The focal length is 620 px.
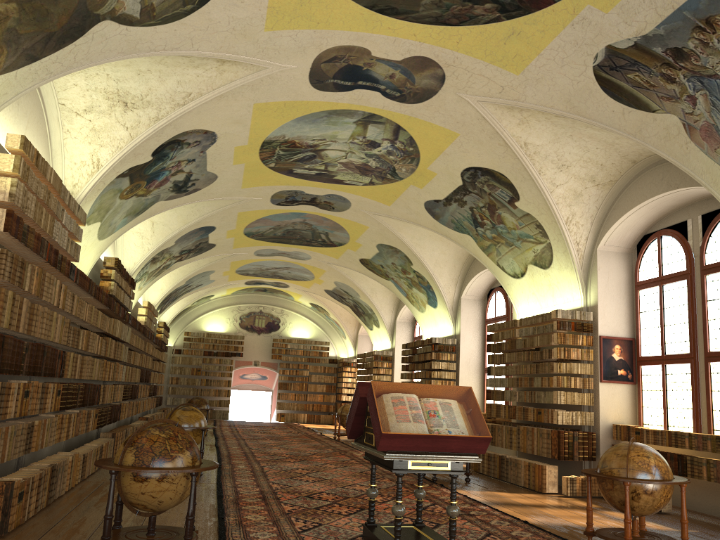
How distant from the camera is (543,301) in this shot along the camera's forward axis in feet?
51.3

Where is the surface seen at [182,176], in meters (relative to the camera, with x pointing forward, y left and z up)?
(14.53, 4.14, 2.46)

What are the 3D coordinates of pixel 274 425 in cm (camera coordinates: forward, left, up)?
(3222, 442, -737)

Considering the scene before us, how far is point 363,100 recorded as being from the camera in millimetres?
12237

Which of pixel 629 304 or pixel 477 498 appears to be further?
pixel 629 304

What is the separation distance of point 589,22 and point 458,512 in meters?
6.83

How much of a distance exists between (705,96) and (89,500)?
35.6 feet

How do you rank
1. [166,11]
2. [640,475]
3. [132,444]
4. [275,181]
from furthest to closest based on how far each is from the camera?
[275,181] → [166,11] → [640,475] → [132,444]

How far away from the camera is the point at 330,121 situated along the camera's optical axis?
13.2 meters

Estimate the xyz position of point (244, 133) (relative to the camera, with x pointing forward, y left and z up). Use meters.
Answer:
(13.32, 2.47, 3.17)

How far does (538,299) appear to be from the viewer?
15859 millimetres

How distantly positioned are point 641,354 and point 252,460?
31.5 ft

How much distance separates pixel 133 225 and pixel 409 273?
10.2 m

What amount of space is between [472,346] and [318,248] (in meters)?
7.34

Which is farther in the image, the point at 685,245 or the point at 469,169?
the point at 469,169

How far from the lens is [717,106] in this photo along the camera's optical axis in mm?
8861

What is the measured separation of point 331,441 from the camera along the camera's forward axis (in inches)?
923

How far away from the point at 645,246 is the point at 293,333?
2658 cm

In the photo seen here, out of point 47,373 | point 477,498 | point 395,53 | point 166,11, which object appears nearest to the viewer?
point 166,11

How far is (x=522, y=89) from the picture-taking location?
10747mm

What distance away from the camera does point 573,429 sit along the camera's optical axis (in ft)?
44.9

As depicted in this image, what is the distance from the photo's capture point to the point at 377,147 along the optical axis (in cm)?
1442

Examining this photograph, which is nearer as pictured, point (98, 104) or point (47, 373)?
point (47, 373)
